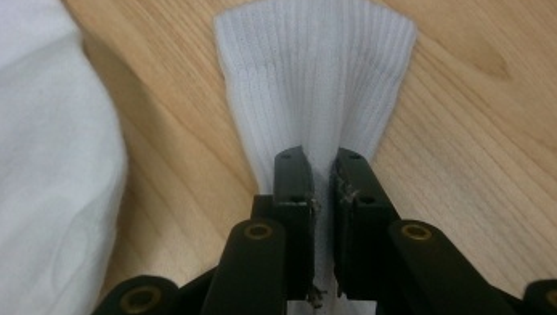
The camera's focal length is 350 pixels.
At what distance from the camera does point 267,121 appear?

9.8 centimeters

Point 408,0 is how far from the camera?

12.6 centimeters

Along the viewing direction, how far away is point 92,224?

9.7 centimeters

